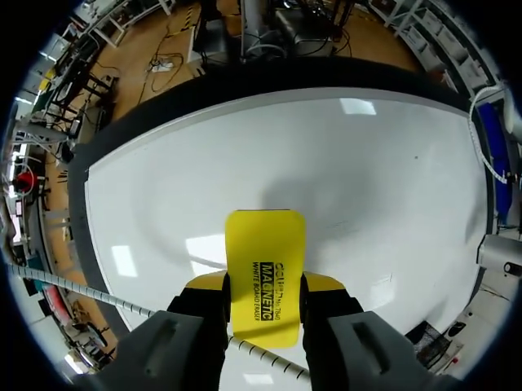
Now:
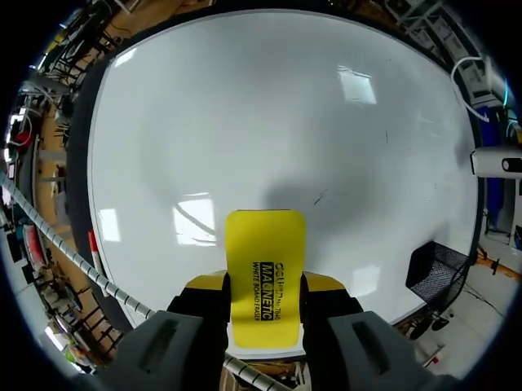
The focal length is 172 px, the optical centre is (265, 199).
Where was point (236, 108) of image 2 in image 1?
hidden
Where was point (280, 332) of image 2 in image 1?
moved
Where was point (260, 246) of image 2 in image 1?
moved
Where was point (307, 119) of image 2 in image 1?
hidden
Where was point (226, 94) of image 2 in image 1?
hidden
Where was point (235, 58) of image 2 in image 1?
hidden
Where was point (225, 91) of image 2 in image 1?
hidden
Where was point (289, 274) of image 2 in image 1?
moved
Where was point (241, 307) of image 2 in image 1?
moved
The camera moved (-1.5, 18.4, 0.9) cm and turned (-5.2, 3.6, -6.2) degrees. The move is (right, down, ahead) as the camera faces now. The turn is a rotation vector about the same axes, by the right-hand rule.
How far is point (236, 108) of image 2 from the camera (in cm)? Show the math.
In image 1: hidden, so can't triangulate
Depth by eye: about 16.6 cm
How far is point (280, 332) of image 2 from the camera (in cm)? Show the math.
In image 1: it moved, so can't triangulate
Depth by eye: about 9.1 cm
